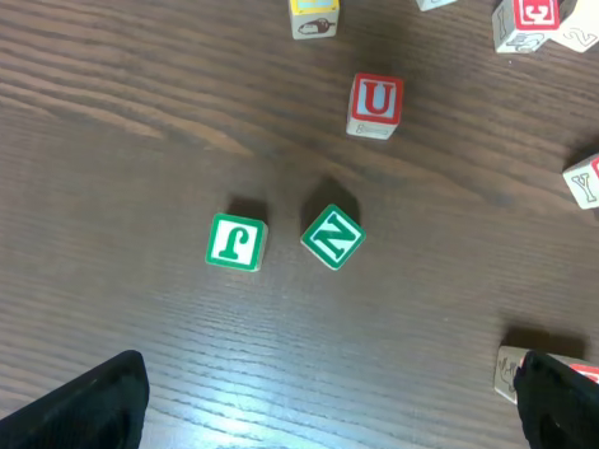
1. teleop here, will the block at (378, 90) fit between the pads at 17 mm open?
nope
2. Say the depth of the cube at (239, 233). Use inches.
9.5
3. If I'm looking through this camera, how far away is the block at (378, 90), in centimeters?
25.5
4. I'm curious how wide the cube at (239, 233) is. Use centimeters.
3.1
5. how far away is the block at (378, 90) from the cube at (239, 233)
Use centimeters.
12.1
